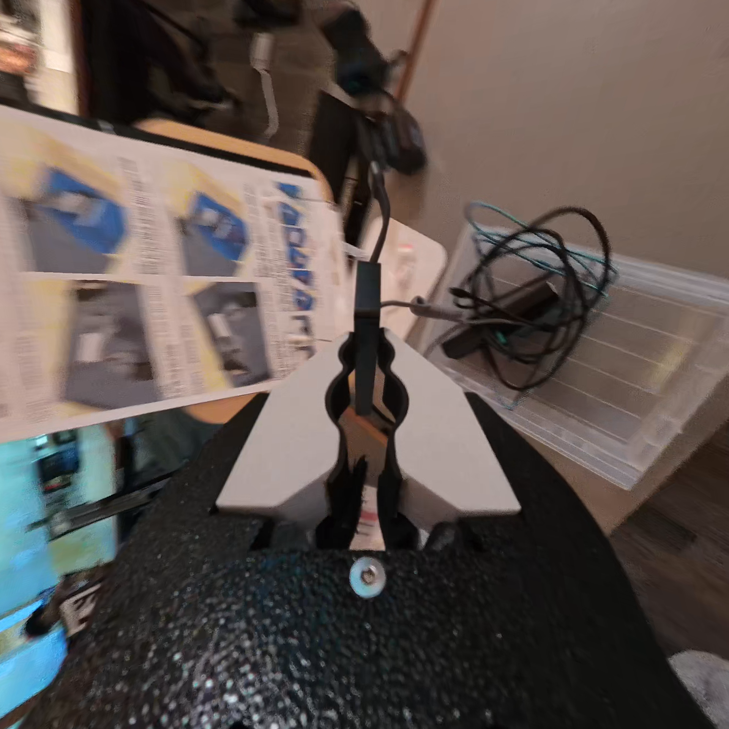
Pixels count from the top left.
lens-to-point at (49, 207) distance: 27 cm
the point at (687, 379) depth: 34 cm
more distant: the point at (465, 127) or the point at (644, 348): the point at (465, 127)
